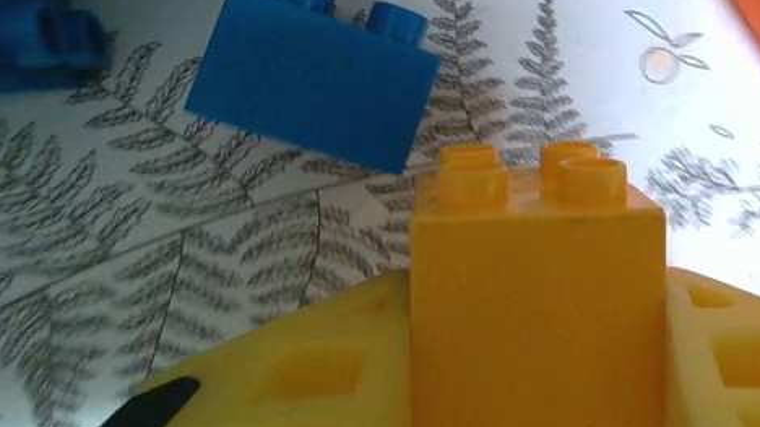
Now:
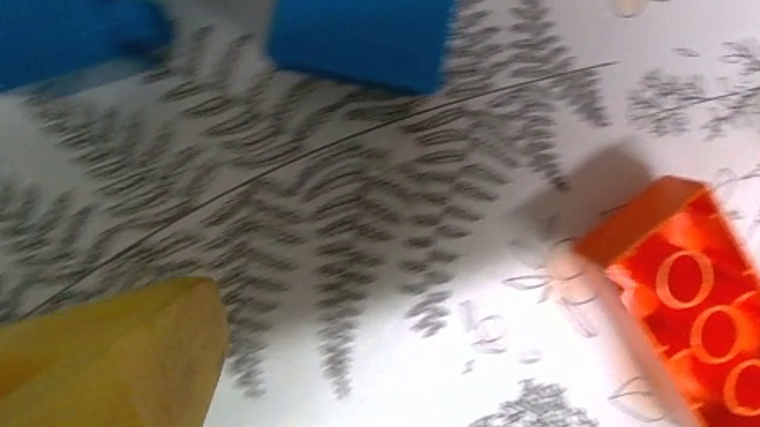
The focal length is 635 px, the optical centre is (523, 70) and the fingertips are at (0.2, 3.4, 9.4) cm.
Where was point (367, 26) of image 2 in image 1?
[317, 86]
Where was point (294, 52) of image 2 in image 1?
[218, 111]
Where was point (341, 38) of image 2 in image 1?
[282, 98]
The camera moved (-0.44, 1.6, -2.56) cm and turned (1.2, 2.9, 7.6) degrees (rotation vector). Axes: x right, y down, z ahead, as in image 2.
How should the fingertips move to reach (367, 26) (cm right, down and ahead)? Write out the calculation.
Match in image 1: (317, 86)
Lens distortion: small
Corrected for the turn = (317, 86) rotated by (-1.2, -2.9, -7.6) degrees = (286, 129)
Disparity in y = 129 − 26 = 103 px
Pixels from centre = 129 − 70 = 59 px
Depth = (focal length × move down − pixels from centre × move ahead) / disparity = (635 × 1.6 − 59 × (-2.56)) / 103 = (1016 − (-151.04)) / 103 = 1167.04 / 103 = 11.3 cm
Right of the camera = (x − centre x) × depth / focal length = (367 − 523) × 11.3 / 635 = -2.8 cm
Down from the camera = (y − centre y) × depth / focal length = (26 − 70) × 11.3 / 635 = -0.8 cm
Offset = (right, down, depth) − fingertips = (-2.8, -0.8, 11.3) − (0.2, 3.4, 9.4) = (-3.0, -4.2, 1.9) cm
Would the fingertips close on that exact spot? no
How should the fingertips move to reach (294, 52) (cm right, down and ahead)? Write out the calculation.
Match in image 1: (218, 111)
Lens distortion: small
Corrected for the turn = (218, 111) rotated by (-1.2, -2.9, -7.6) degrees = (186, 169)
Disparity in y = 169 − 52 = 117 px
Pixels from centre = 169 − 70 = 99 px
Depth = (focal length × move down − pixels from centre × move ahead) / disparity = (635 × 1.6 − 99 × (-2.56)) / 117 = (1016 − (-253.44)) / 117 = 1269.44 / 117 = 10.8 cm
Right of the camera = (x − centre x) × depth / focal length = (294 − 523) × 10.8 / 635 = -3.9 cm
Down from the camera = (y − centre y) × depth / focal length = (52 − 70) × 10.8 / 635 = -0.3 cm
Offset = (right, down, depth) − fingertips = (-3.9, -0.3, 10.8) − (0.2, 3.4, 9.4) = (-4.1, -3.7, 1.4) cm
Would the fingertips close on that exact spot? no
